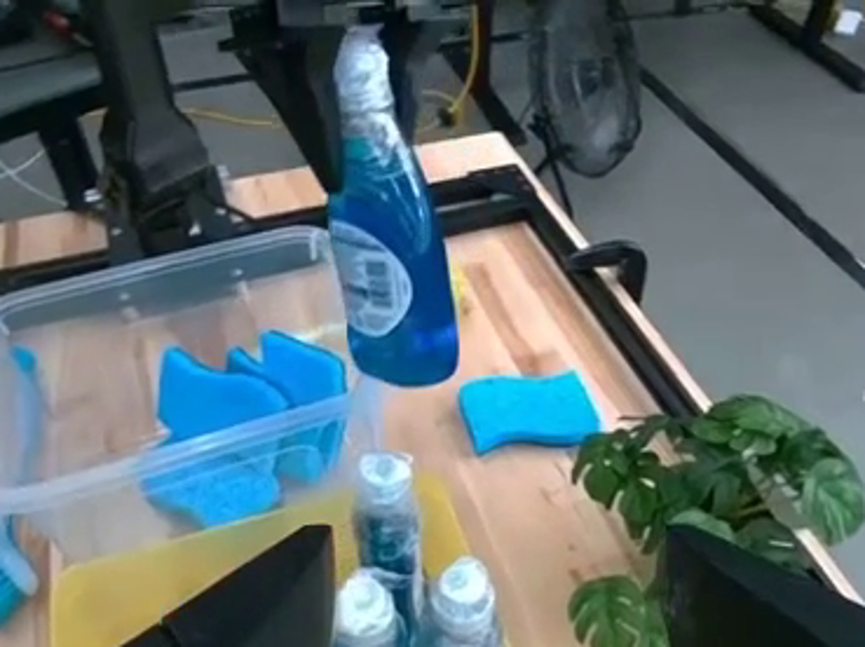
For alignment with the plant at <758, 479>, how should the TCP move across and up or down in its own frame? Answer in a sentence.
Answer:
The gripper should go 18.6 centimetres to the right and 14.1 centimetres down.
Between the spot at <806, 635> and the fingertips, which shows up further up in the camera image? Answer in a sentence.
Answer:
The fingertips are further up in the camera image.
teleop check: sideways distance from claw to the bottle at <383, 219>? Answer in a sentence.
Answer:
In the left-right direction, the bottle at <383, 219> is displaced from the claw by 3.6 centimetres to the left.
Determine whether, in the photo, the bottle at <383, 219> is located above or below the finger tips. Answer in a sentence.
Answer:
In the photo, the bottle at <383, 219> is above the finger tips.
